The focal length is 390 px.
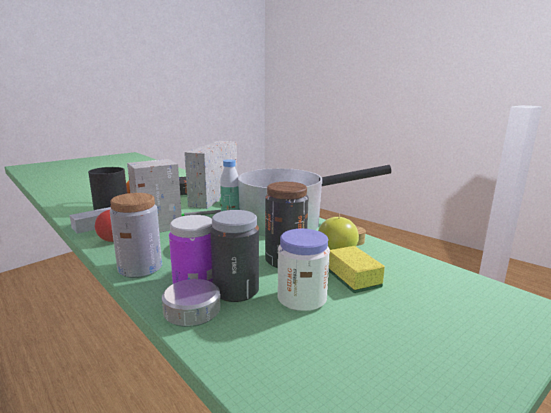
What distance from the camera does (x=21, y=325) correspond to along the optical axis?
2064mm

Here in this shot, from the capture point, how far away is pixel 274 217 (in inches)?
27.53

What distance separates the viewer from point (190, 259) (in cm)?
62.1

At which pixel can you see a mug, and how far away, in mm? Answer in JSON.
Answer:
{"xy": [106, 185], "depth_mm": 975}

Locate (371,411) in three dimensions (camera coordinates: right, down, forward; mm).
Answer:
(103, 220, 417)

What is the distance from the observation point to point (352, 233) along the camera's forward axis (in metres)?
0.76

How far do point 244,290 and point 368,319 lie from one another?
19.3 centimetres

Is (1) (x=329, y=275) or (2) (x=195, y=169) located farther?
(2) (x=195, y=169)

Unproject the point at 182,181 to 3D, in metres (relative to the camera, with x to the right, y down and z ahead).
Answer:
(-0.288, -0.077, 1.201)

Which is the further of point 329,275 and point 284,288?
point 329,275

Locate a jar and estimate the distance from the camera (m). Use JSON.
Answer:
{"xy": [235, 255], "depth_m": 0.588}

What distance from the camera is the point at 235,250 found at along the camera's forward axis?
586mm

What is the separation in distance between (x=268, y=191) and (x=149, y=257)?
0.789 feet

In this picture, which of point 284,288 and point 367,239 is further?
point 367,239

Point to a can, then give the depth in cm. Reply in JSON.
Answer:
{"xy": [191, 302], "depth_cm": 55.4}

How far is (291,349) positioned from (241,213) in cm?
22.4

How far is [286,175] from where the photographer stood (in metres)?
1.03

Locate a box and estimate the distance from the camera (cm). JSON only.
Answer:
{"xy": [206, 172], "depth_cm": 104.1}

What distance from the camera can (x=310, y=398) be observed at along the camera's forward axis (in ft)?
1.43

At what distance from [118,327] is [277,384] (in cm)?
185.5

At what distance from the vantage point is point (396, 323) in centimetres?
57.1
